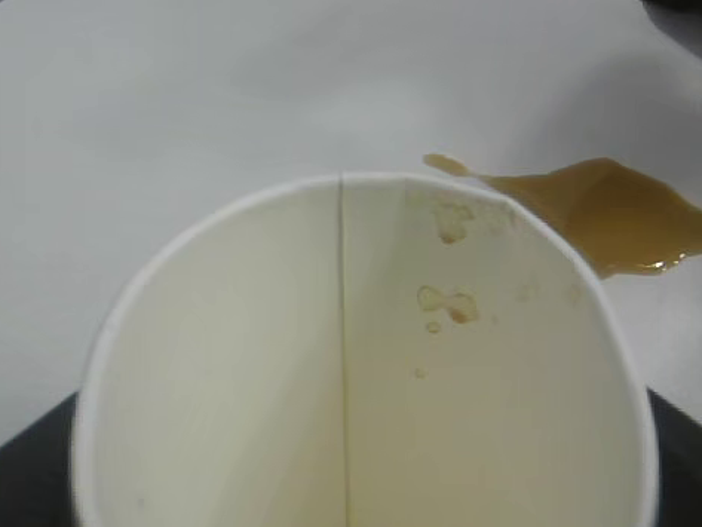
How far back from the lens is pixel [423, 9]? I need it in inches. 12.2 inches
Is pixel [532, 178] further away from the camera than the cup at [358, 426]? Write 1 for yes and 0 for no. 1
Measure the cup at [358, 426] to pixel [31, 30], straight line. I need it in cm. 24.7 centimeters
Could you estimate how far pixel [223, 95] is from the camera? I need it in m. 0.290 meters
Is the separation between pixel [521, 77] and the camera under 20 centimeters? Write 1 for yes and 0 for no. 0
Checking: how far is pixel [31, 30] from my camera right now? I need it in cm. 31.3 centimeters
